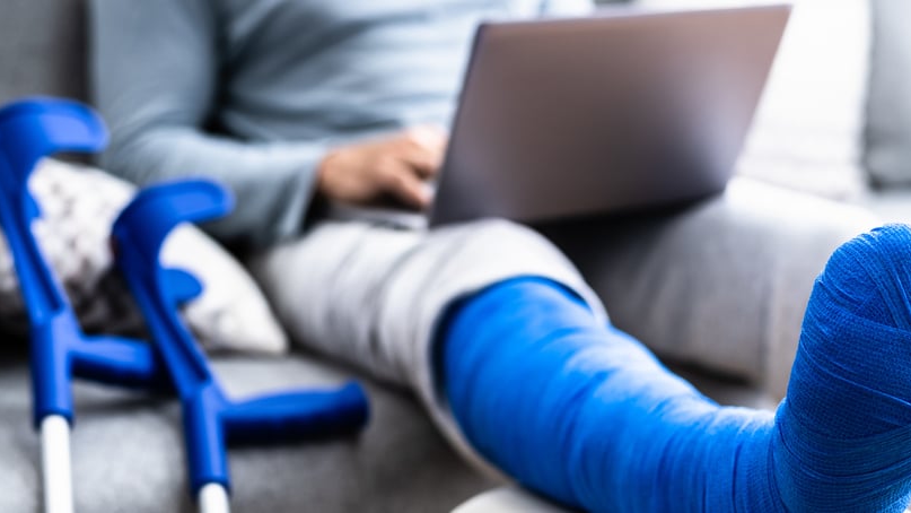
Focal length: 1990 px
In real life, the blue plastic crutch grip near (37,283) is about 0.30 m long.
Seen from the camera, the throw pillow near (67,245) lies at a depth of 1.93 m.
